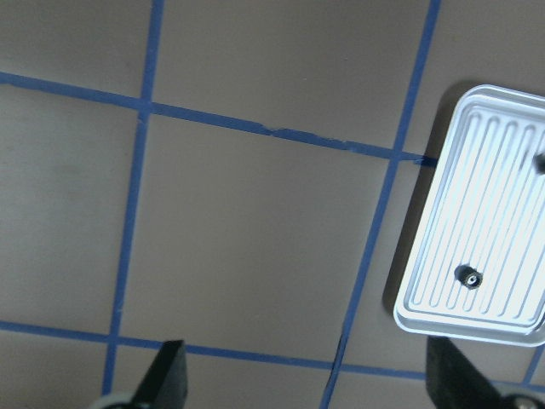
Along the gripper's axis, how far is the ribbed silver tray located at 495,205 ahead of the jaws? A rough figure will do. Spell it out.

Two hundred fifty-four millimetres.

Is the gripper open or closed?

It is open.

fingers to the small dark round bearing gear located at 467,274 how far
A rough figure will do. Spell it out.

Three hundred twenty millimetres.

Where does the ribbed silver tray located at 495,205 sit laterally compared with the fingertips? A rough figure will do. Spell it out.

Right by two hundred sixteen millimetres.

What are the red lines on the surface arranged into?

The lines are blue, not red, and they form a grid.

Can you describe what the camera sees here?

A flat grey-brown surface is divided into a grid by blue lines. On the right is a pale tray with raised ribs, holding a small dark round part and another dark item that is cut off by the edge of the photo. Two blurry dark gripper fingers show along the bottom.

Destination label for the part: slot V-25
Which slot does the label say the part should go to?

The label says the part should go to slot V-25.

